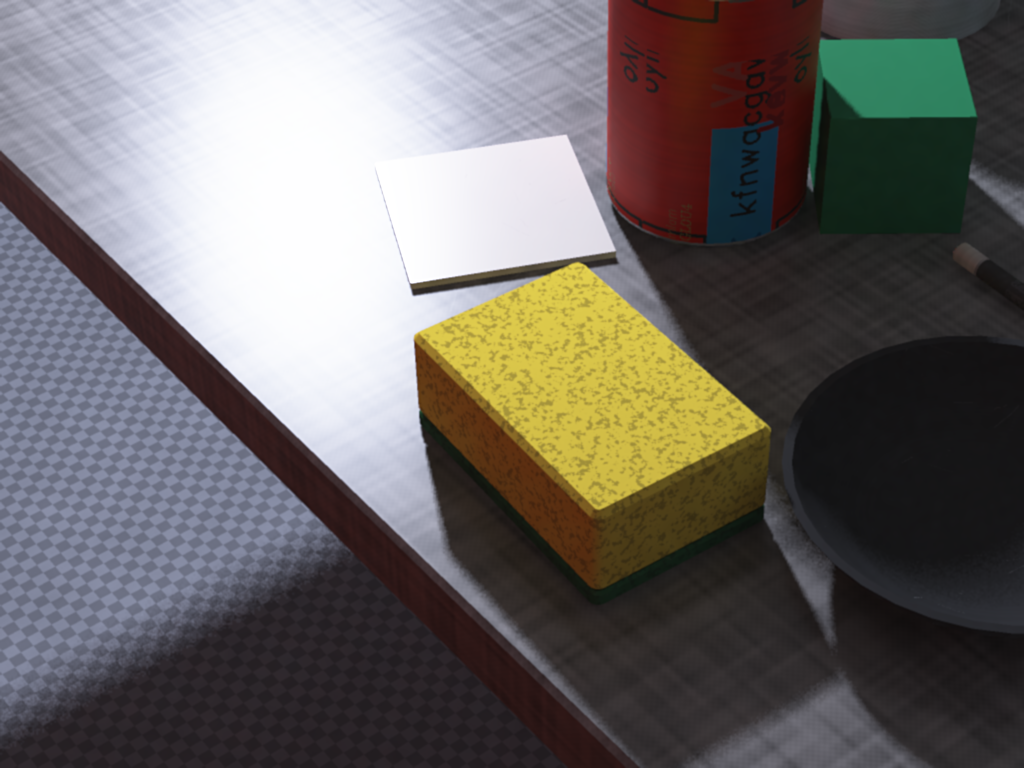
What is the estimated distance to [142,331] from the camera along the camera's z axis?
29.83 inches

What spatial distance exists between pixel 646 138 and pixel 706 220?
0.123ft

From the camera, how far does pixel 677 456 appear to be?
615 mm

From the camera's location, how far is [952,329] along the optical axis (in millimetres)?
716

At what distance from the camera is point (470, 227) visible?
760mm

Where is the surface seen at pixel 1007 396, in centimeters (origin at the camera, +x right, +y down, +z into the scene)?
(15.9, 0.4, 67.1)

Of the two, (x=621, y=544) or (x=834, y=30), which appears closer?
(x=621, y=544)

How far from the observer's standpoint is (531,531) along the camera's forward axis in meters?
0.64

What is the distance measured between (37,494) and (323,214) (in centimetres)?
105.5

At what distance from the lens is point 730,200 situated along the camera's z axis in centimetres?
73.4

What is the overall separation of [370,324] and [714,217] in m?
0.13

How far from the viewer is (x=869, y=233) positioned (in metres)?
0.76

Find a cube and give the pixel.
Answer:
(891, 136)

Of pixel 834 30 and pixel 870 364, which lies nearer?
pixel 870 364

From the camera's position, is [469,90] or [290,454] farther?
[469,90]

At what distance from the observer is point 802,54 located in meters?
0.71

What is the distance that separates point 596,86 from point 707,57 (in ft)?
0.46

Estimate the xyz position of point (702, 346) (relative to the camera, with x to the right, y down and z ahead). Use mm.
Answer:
(65, -13, 712)
